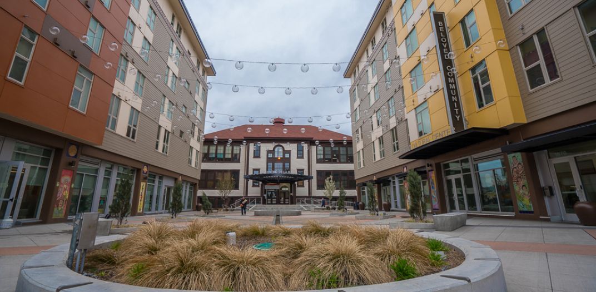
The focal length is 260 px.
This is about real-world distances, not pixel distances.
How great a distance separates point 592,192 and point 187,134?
30263 millimetres

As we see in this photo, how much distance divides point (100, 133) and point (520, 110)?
21.1 metres

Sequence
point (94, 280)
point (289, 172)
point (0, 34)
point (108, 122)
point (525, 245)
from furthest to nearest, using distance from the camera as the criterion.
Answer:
point (289, 172)
point (108, 122)
point (0, 34)
point (525, 245)
point (94, 280)

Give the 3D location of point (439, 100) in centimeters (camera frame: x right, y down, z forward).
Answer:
(874, -281, 1575)

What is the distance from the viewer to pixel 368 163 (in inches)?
1149

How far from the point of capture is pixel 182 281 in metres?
3.22

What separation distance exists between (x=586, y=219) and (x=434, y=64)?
35.6 feet

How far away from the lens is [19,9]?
9.98 metres

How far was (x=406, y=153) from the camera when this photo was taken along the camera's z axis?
17.1 m

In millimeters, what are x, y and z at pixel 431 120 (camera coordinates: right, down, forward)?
(8678, -1630, 16625)

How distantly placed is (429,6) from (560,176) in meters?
12.8

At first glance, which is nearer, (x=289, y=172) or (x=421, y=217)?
(x=421, y=217)

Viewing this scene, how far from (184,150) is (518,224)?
27712 mm

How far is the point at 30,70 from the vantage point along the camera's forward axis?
10.4 m

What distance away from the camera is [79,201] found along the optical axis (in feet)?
46.5

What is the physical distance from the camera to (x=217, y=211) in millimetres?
27672

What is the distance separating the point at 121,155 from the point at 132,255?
50.9 feet

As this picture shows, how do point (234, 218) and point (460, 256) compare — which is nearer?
point (460, 256)

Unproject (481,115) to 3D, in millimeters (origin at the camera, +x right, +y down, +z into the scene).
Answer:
(9274, -1515, 12875)

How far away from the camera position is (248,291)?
312cm

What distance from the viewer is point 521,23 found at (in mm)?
11414

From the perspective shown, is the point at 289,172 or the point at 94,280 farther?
the point at 289,172

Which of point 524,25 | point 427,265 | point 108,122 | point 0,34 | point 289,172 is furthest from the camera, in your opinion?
point 289,172
